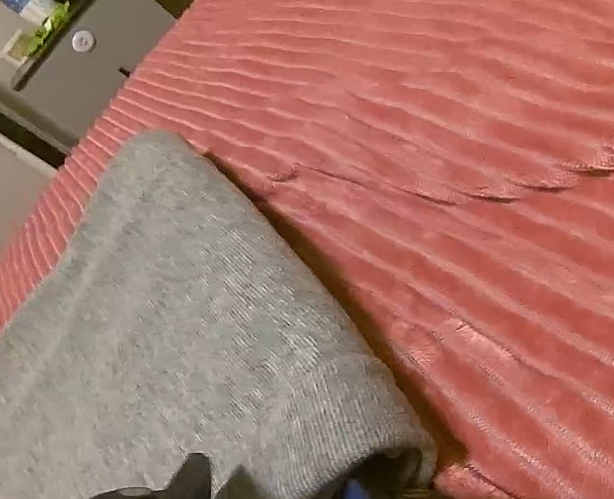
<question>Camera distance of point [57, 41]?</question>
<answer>about 128.6 centimetres</answer>
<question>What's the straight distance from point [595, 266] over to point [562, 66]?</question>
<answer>about 9.2 centimetres</answer>
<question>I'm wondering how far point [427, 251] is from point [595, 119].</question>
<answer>about 8.0 centimetres</answer>
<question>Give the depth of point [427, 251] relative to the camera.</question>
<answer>about 20.0 centimetres</answer>
